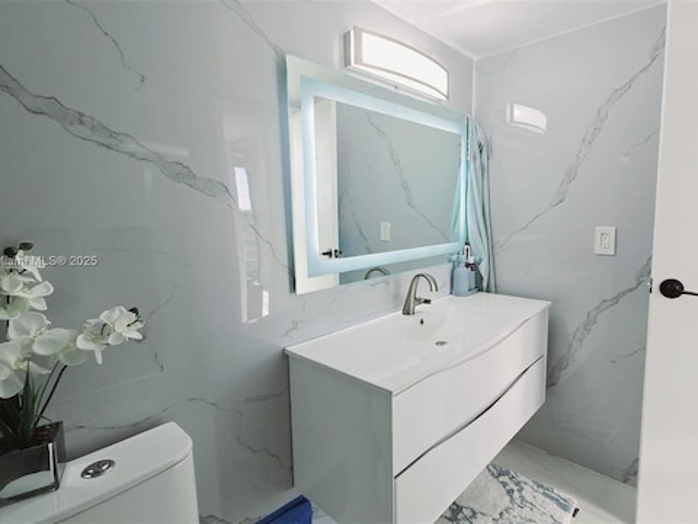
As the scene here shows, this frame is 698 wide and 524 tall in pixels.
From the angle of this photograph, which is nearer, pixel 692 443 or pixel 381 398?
pixel 381 398

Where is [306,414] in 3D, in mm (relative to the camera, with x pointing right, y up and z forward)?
(-135, -495, 1340)

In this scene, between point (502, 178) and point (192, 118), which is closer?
point (192, 118)

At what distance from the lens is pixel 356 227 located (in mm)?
1600

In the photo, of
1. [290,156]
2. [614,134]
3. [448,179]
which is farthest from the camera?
[448,179]

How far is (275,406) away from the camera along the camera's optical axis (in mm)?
1376

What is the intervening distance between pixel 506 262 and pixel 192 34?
171 centimetres

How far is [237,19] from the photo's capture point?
1.21 meters

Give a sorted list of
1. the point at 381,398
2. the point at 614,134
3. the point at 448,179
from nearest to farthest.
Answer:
the point at 381,398 → the point at 614,134 → the point at 448,179

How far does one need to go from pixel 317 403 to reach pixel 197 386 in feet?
1.18

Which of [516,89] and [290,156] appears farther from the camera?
[516,89]

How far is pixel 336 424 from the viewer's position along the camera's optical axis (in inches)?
48.4

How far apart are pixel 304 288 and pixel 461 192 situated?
114 centimetres

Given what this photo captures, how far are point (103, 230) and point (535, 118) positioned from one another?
1842 mm

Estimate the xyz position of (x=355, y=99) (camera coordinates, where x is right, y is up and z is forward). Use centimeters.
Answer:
(3, 61, 154)

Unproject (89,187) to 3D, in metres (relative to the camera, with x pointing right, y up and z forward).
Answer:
(-0.60, 0.17, 1.00)

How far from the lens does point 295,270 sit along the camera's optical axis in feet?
4.53

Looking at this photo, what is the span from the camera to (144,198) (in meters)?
1.08

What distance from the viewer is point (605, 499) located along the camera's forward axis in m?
1.71

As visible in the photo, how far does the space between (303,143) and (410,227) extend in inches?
27.7

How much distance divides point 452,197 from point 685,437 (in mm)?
1380

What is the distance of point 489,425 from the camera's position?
1450mm

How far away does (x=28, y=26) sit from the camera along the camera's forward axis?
2.96 feet
